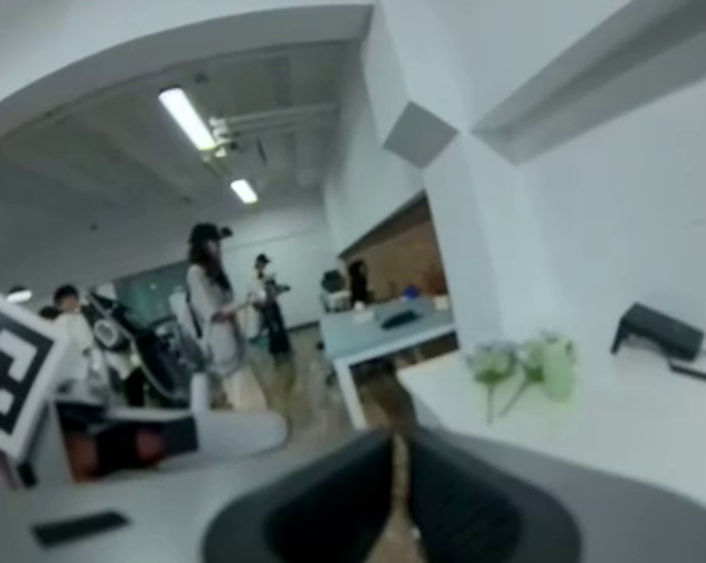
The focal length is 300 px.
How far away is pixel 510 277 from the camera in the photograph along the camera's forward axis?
945mm

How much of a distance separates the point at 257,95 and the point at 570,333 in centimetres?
374.8

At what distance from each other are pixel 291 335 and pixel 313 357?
1.54 meters

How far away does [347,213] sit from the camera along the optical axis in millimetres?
3864

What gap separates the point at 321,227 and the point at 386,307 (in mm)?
3808

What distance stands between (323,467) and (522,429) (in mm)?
518

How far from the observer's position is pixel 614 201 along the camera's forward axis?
597 millimetres

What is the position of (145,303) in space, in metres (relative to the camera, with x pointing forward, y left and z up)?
(5.271, 3.944, -0.409)

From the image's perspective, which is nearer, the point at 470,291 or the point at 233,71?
the point at 470,291

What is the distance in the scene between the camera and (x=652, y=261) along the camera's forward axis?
1.718 ft

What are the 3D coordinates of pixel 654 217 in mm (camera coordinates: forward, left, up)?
(495, -697, 154)

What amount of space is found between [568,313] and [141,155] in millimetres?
5060

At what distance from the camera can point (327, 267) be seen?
18.538ft

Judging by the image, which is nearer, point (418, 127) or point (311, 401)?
point (418, 127)

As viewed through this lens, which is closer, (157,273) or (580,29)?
(580,29)

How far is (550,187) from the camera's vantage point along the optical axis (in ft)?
2.66

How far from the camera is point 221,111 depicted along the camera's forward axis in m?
3.25

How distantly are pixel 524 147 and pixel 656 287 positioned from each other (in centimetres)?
61.6

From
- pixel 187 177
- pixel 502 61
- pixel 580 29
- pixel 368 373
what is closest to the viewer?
pixel 580 29

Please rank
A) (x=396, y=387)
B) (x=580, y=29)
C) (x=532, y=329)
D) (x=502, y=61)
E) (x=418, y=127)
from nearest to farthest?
(x=580, y=29) → (x=502, y=61) → (x=532, y=329) → (x=418, y=127) → (x=396, y=387)

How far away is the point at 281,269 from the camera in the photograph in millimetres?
5597

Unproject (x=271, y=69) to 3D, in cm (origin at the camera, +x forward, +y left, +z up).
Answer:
(272.8, 88.1, 216.4)

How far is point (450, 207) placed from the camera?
1.14 metres
